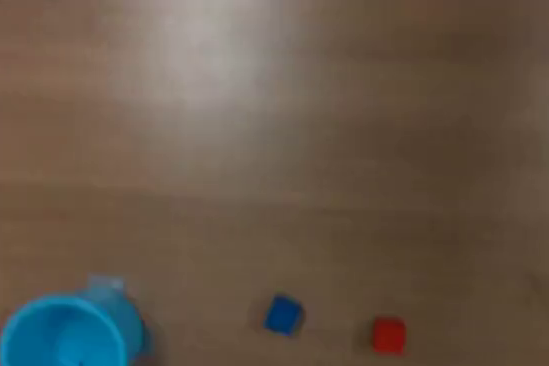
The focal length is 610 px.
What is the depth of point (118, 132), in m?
0.53
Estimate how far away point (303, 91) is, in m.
0.52
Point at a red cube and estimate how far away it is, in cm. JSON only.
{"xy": [389, 329], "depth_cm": 52.1}
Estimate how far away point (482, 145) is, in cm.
52.4
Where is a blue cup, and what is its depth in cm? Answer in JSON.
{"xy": [69, 347], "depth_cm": 54.9}
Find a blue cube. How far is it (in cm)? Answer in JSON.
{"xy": [285, 314], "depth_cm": 52.0}
